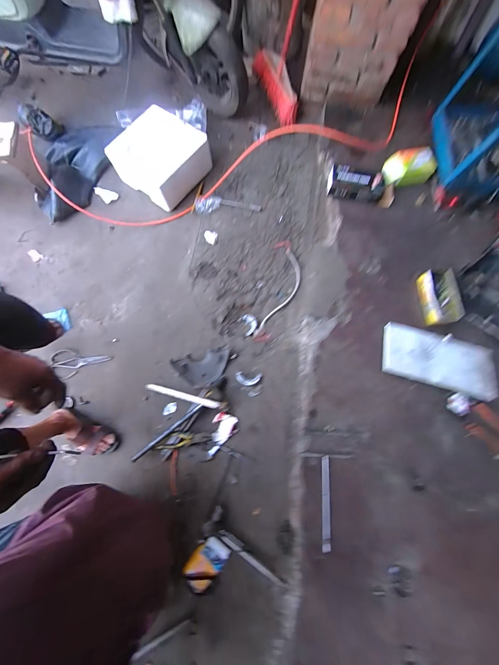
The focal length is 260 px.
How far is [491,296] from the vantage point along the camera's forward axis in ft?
3.281

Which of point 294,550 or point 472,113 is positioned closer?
point 294,550

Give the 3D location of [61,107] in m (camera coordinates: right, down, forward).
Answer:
(-0.949, -1.139, 1.339)

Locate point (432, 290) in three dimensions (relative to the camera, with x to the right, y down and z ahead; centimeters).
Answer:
(67.7, -15.6, 97.9)

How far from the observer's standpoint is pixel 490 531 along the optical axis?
2.671ft

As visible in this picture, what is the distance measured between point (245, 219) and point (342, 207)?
0.399m

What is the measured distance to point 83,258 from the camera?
1.097 meters

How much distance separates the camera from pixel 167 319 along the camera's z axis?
1.041 metres

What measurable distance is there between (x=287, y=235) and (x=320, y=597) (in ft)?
4.036

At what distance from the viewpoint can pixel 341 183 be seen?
104.2cm

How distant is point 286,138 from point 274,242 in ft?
1.490

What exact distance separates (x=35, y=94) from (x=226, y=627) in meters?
2.348

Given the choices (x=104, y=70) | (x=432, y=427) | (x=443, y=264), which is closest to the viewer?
(x=432, y=427)

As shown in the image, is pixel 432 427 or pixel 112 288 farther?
pixel 112 288

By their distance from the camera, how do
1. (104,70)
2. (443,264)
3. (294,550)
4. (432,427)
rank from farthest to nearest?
1. (104,70)
2. (443,264)
3. (432,427)
4. (294,550)

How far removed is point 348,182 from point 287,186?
0.248 m

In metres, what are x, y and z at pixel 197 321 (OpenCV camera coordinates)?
(-0.204, -0.043, 1.032)

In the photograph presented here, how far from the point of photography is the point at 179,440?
2.904 ft

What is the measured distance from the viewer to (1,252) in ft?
3.612

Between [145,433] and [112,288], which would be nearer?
[145,433]

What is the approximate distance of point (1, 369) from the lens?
34.8cm

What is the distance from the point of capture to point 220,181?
1.114 meters

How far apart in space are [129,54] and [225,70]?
0.405 metres
